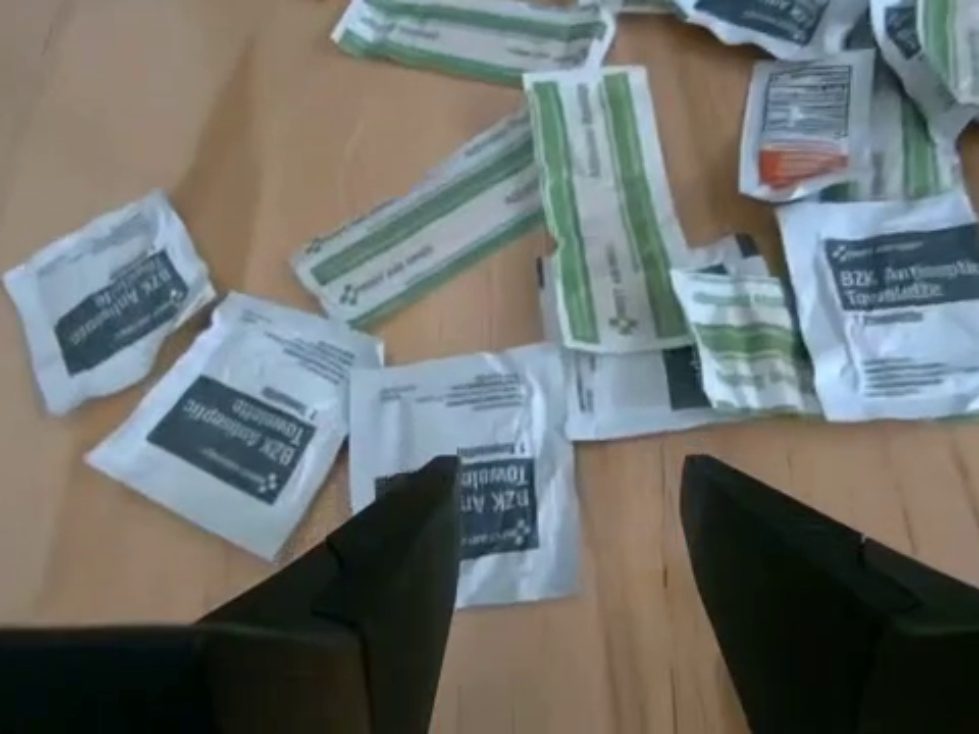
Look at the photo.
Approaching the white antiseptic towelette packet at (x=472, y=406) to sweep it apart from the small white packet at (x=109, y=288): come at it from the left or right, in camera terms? left
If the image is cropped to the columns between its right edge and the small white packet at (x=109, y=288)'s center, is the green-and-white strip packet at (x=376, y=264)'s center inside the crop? yes
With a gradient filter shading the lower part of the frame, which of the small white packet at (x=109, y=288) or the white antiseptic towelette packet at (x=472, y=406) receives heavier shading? the white antiseptic towelette packet
